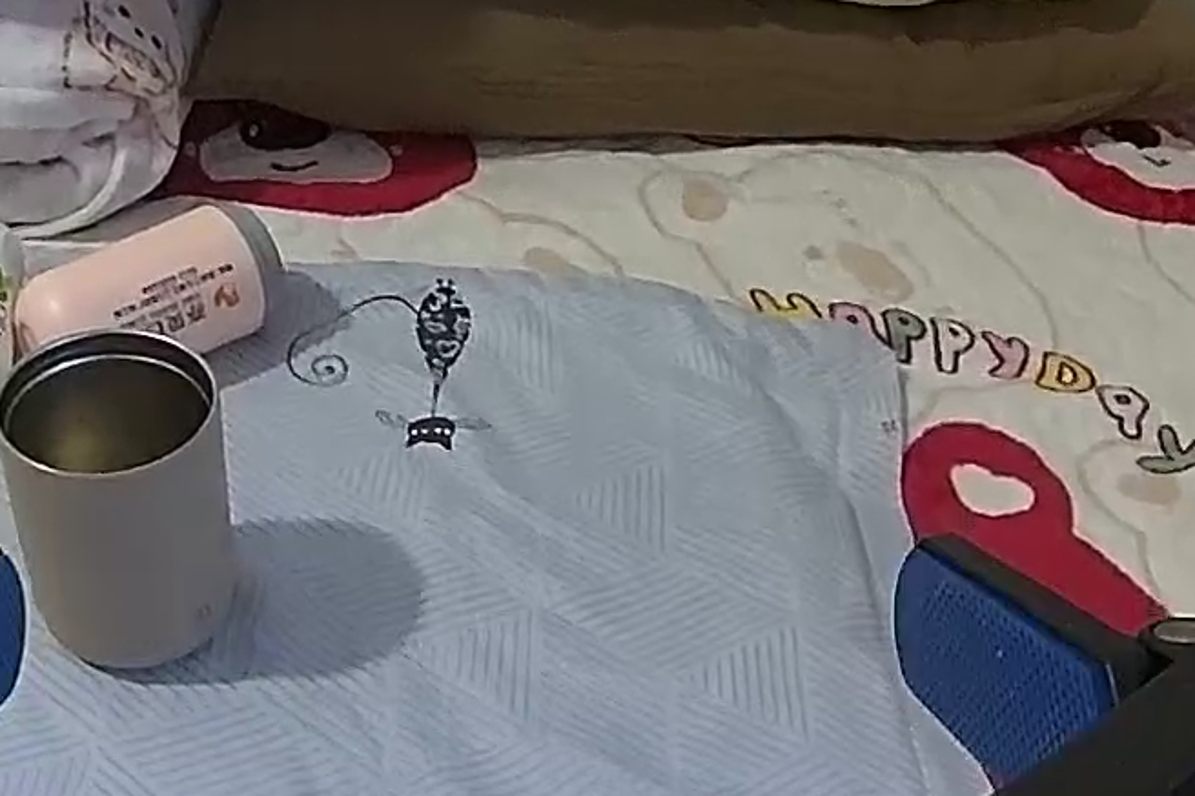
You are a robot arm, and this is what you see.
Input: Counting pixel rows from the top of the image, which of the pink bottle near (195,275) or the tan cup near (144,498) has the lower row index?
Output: the pink bottle
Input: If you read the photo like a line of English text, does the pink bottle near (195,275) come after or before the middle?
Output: before
